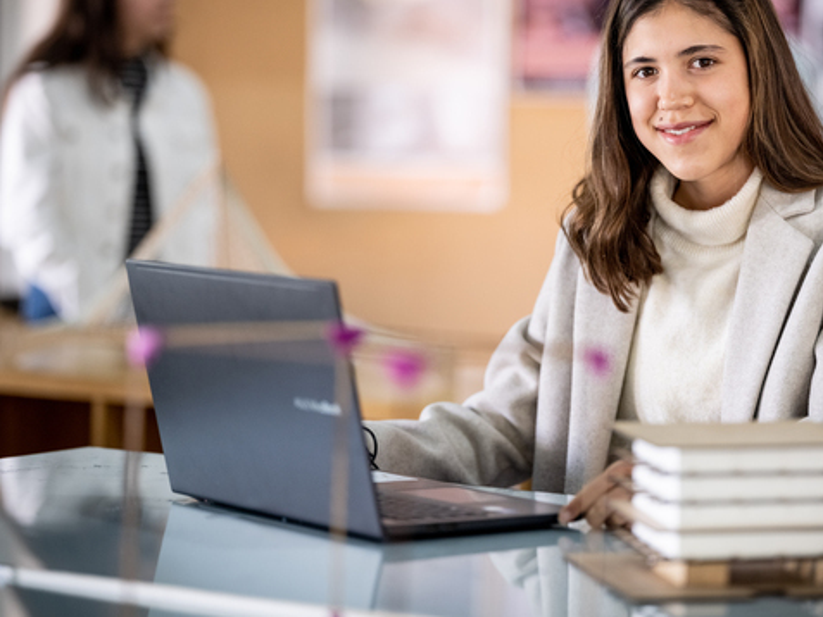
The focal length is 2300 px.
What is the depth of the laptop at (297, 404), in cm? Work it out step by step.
Endpoints: (166, 461), (557, 505)
Real span ≈ 30.8 cm
Span in pixels = √((557 - 166)² + (505 - 461)²) = 393 px
Depth = focal length × real span / span in pixels = 2300 × 30.8 / 393 = 180.3 cm
